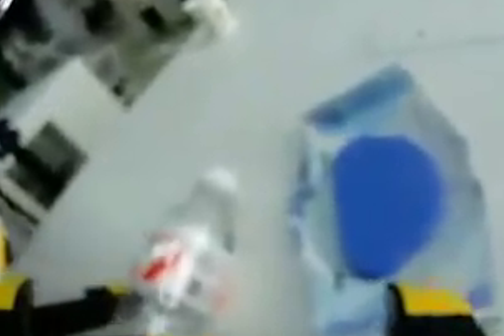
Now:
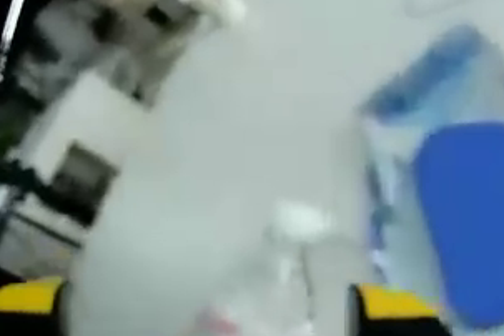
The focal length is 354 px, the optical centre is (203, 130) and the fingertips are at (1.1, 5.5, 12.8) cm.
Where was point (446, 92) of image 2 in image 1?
[371, 112]
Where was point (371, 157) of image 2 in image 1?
[305, 151]
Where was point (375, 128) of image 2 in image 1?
[312, 132]
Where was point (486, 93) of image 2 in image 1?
[400, 117]
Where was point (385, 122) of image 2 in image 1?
[321, 128]
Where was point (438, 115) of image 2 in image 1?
[361, 128]
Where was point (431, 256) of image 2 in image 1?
[334, 225]
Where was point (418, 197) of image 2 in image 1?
[333, 183]
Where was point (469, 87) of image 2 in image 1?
[389, 111]
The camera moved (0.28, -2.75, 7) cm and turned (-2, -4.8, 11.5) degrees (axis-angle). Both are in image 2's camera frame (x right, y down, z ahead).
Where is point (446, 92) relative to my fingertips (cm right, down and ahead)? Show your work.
In image 1: (371, 112)
Lens distortion: too large to triangulate
Depth by eye ≈ 17.2 cm
Right of the camera ≈ 14.3 cm
Down from the camera ≈ -2.2 cm
From the fingertips = (right, down, depth) - fingertips = (14.3, -2.2, 17.2) - (1.1, 5.5, 12.8) = (13.2, -7.7, 4.4) cm
Between the fingers? no
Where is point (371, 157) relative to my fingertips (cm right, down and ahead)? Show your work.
In image 1: (305, 151)
Lens distortion: significant, but it mostly cancels in the depth
Without the rotation = (305, 151) rotated by (2, 4.8, -11.5) degrees = (339, 115)
Disparity in y = 115 - 157 = -42 px
Pixels from centre = 115 - 130 = -15 px
Depth = (focal length · move down - pixels from centre · move ahead) / disparity = (354 · (-2.75) - (-15) · 7) / (-42) = (-973.5 - (-105)) / (-42) = -868.5 / (-42) = 20.7 cm
Right of the camera ≈ 10.7 cm
Down from the camera ≈ 1.7 cm
From the fingertips = (right, down, depth) - fingertips = (10.7, 1.7, 20.7) - (1.1, 5.5, 12.8) = (9.6, -3.8, 7.9) cm
Between the fingers? no
